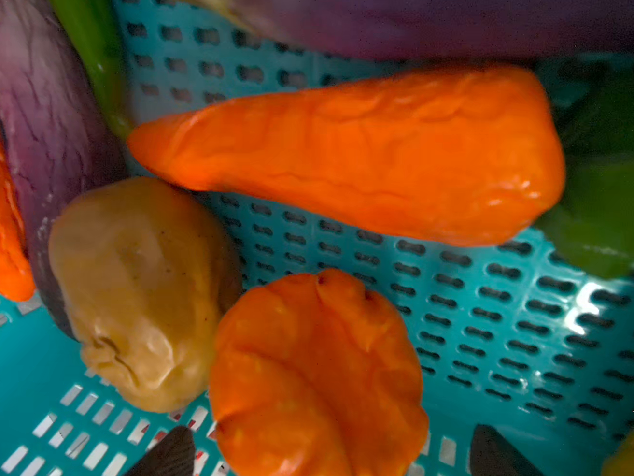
On the wrist cam picture, the tan potato at [145, 291] is away from where the fingers aim, vertically, by 3 cm up.
Measured sideways from the fingers, the position of the tan potato at [145, 291] is 6 cm to the left.
To aim directly at the ribbed orange pumpkin at [314, 390], the end effector must shift, in its own camera frame, up.
Projected onto the approach axis, the distance from the fingertips to the tan potato at [145, 291] comes to 3 cm.
